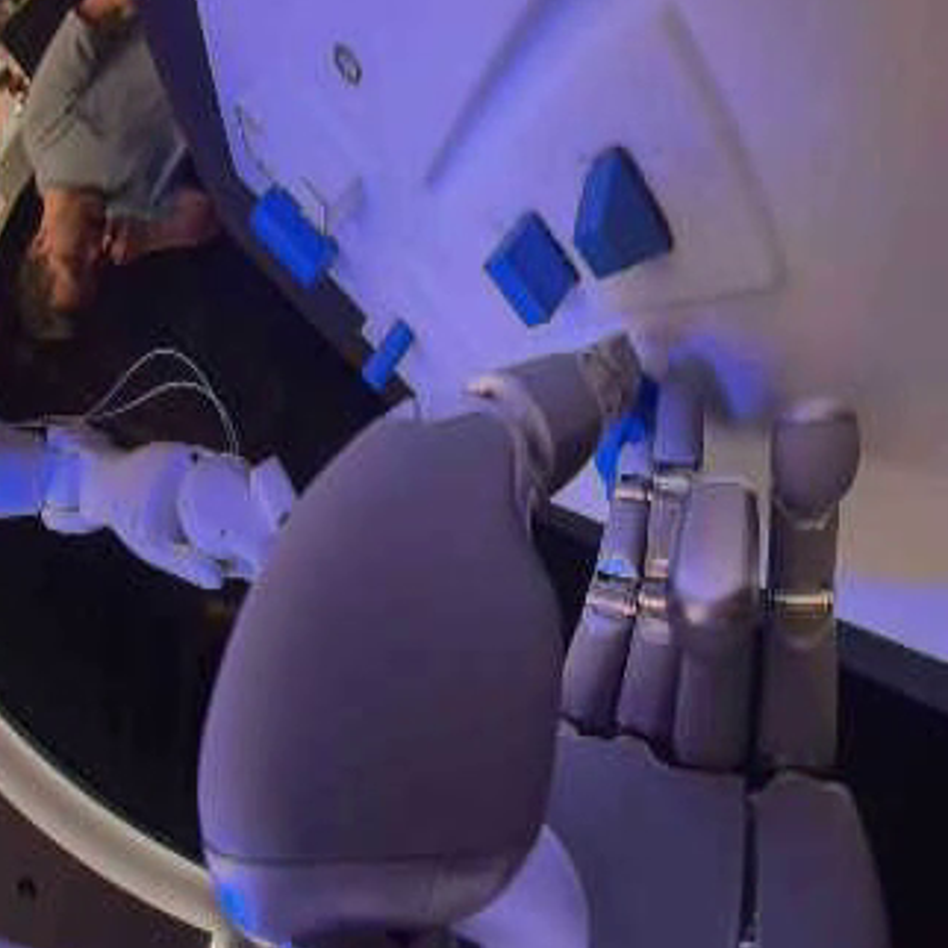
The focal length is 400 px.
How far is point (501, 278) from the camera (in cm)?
10.6
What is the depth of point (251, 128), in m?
0.13
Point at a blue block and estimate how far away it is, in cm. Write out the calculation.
Location: (616, 219)
Edges: (589, 169), (636, 264)
Size in pixels = √((636 − 589)² + (264 − 169)²) = 106 px
Actual size ≈ 2.0 cm
Depth = focal length × actual size / size in pixels = 400 × 2.0 / 106 = 7.5 cm
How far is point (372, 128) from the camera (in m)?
0.11
